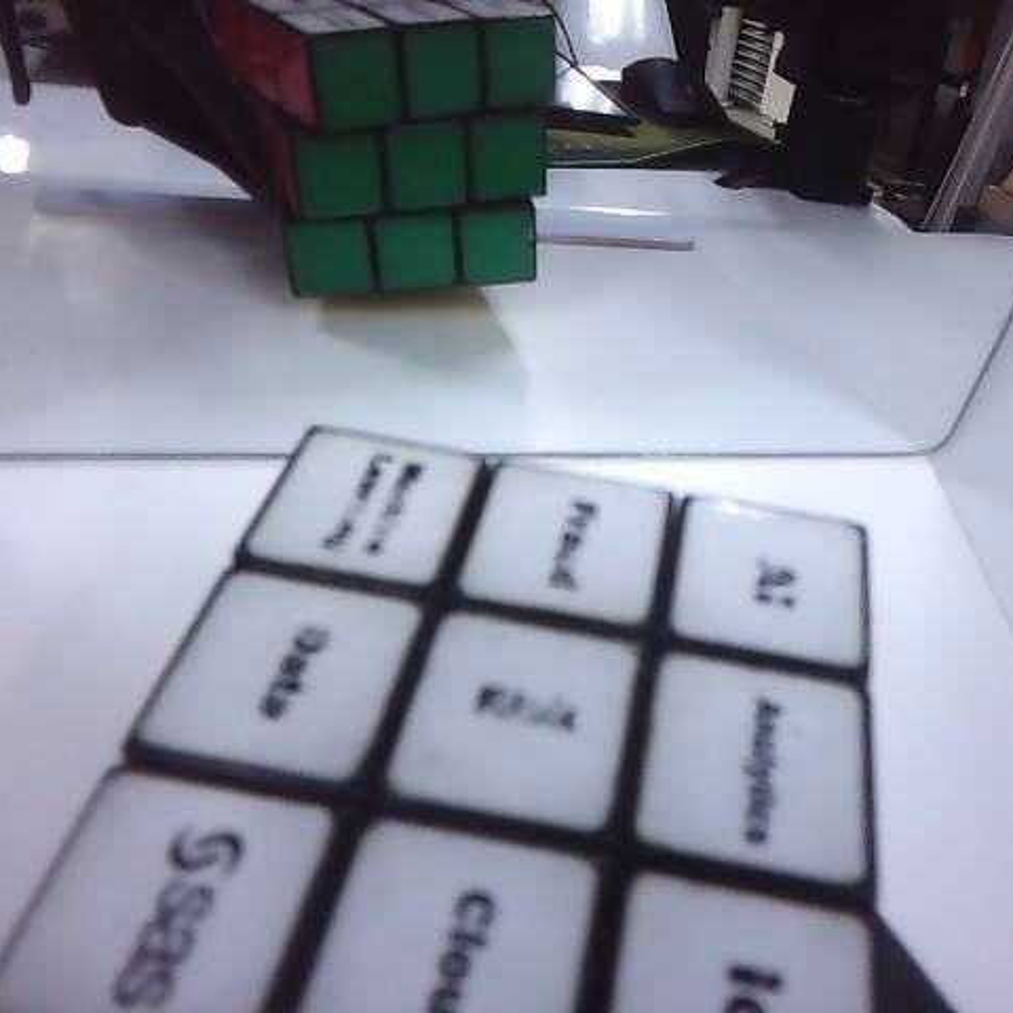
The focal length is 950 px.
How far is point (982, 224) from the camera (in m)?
0.311
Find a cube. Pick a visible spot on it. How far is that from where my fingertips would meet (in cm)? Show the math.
Where the fingertips would meet: at (527, 893), depth ≈ 9.5 cm
Cube: at (499, 254), depth ≈ 21.7 cm
Forward = object depth - fingertip depth = 21.7 - 9.5 = 12.2 cm
Right of the fingertips ≈ -1.8 cm
Down from the fingertips ≈ -9.6 cm
Total distance = √(forward² + right² + down²) = √(12.2² + (-1.8)² + (-9.6)²) = 15.6 cm
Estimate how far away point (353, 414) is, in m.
0.185
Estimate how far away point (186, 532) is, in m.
0.159
